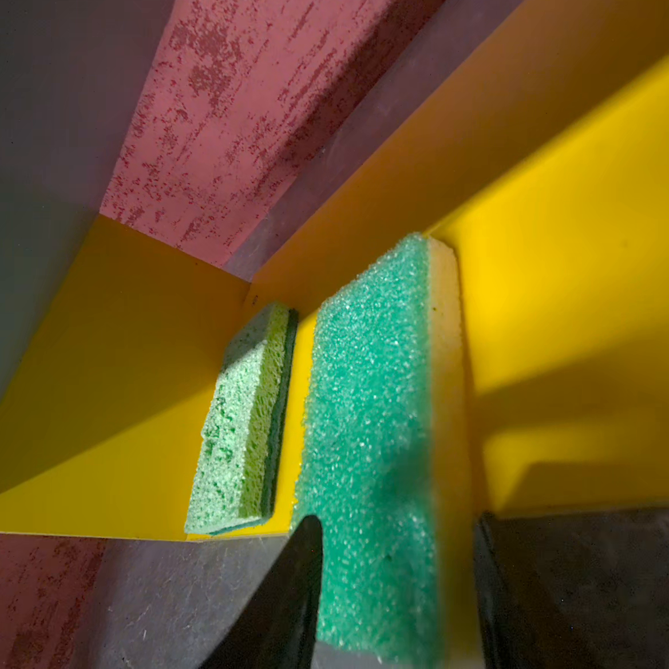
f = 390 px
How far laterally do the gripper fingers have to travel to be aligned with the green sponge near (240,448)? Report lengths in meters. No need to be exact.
0.07 to the left
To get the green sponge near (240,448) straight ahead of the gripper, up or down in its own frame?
down
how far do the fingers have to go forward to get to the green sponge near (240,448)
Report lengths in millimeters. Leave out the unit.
82
